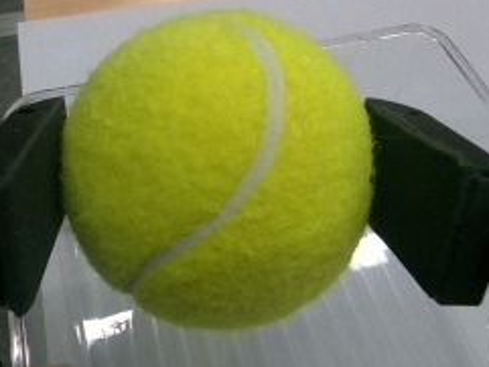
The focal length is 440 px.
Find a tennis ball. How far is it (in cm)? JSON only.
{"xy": [218, 149], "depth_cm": 7.9}
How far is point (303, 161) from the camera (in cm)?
8.1
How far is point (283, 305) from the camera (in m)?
0.09
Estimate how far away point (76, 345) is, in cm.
17.6
